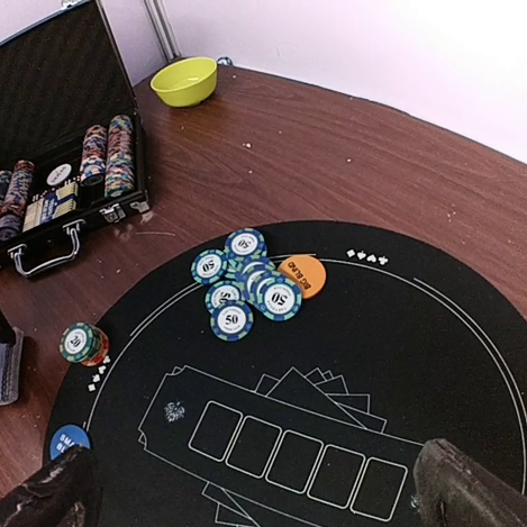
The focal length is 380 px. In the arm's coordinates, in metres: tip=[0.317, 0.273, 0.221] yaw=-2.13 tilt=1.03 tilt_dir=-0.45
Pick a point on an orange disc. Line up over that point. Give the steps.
Orange disc: at (306, 270)
Spot straight below the gripper: (308, 490)
Offset right in the picture ≈ 0.014 m
Offset up in the picture ≈ 0.199 m
Picture right, in the arm's axes = (cos(yaw), sin(yaw)) = (cos(-2.13), sin(-2.13)) = (-0.531, -0.848)
Picture up, in the arm's axes = (-sin(yaw), cos(yaw)) = (0.848, -0.531)
Move = offset right × picture right + offset up × picture up = 0.014 × (-0.531, -0.848) + 0.199 × (0.848, -0.531) = (0.161, -0.118) m
New position = tip + move = (0.317, 0.273) + (0.161, -0.118) = (0.478, 0.155) m
Length of the move = √(0.161² + (-0.118)²) = 0.200 m
Lined up before moving (within 0.02 m)? 0.200 ≥ 0.02, so no
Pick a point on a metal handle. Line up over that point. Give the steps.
Metal handle: at (71, 229)
Spot straight below the gripper: (308, 490)
Offset right in the picture ≈ -0.265 m
Offset up in the picture ≈ 0.287 m
Picture right, in the arm's axes = (cos(yaw), sin(yaw)) = (cos(-2.13), sin(-2.13)) = (-0.531, -0.848)
Picture up, in the arm's axes = (-sin(yaw), cos(yaw)) = (0.848, -0.531)
Move = offset right × picture right + offset up × picture up = -0.265 × (-0.531, -0.848) + 0.287 × (0.848, -0.531) = (0.384, 0.072) m
New position = tip + move = (0.317, 0.273) + (0.384, 0.072) = (0.701, 0.345) m
Length of the move = √(0.384² + 0.072²) = 0.391 m
Lined up before moving (within 0.02 m)? 0.391 ≥ 0.02, so no
